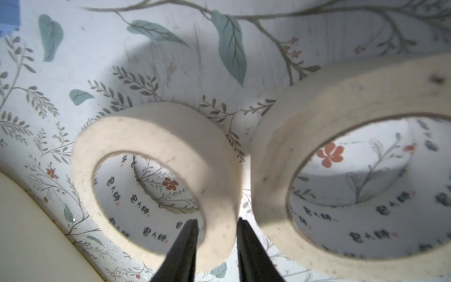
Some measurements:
Distance from the fingertips to the cream art tape roll located at <351, 148>: 9.5 centimetres.
